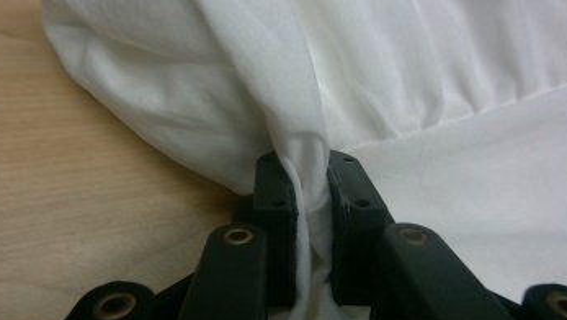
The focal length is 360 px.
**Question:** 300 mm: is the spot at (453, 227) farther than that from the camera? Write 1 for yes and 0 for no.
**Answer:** 0

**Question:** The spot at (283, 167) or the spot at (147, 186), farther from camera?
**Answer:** The spot at (147, 186) is further away.

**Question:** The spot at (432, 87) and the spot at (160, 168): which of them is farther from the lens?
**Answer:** Farther: the spot at (432, 87)

